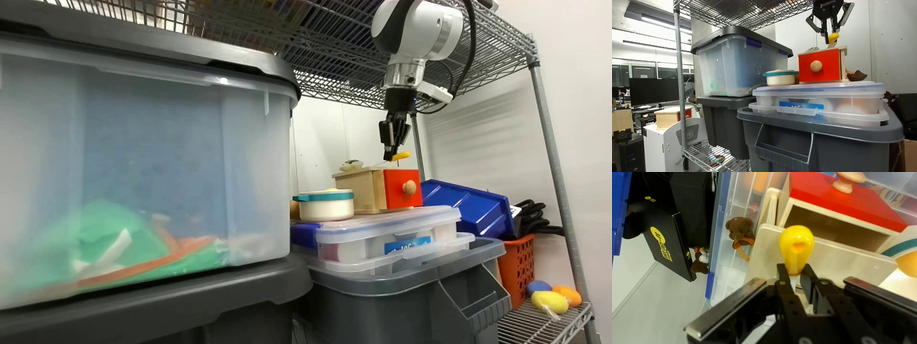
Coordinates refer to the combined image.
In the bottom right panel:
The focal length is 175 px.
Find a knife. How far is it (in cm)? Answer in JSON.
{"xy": [796, 238], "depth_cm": 14.0}
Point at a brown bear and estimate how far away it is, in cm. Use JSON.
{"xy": [740, 229], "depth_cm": 27.0}
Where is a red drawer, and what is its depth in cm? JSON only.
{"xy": [840, 200], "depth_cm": 16.0}
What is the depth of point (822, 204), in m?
0.157
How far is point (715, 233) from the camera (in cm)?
32.9
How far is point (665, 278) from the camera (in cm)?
111.7
